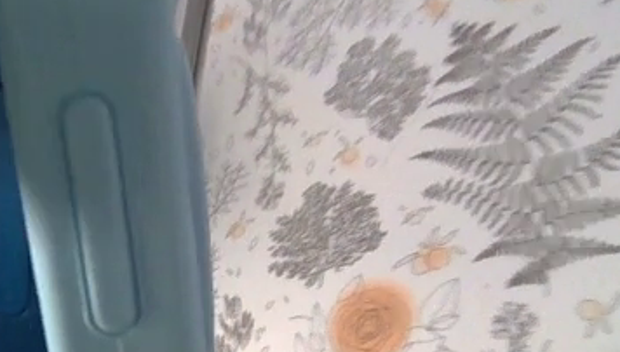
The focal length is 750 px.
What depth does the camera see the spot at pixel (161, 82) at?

About 56 mm.

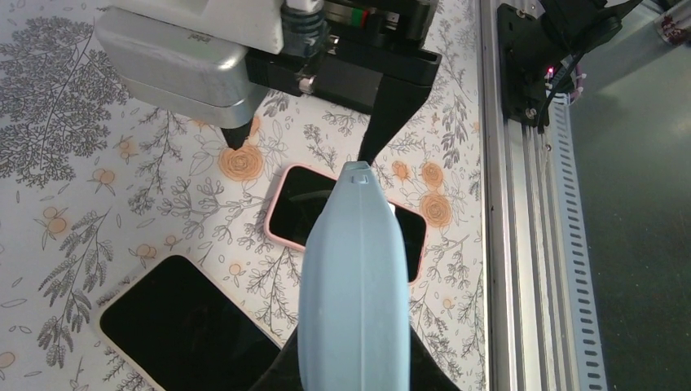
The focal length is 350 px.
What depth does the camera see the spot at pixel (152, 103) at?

About 111 mm.

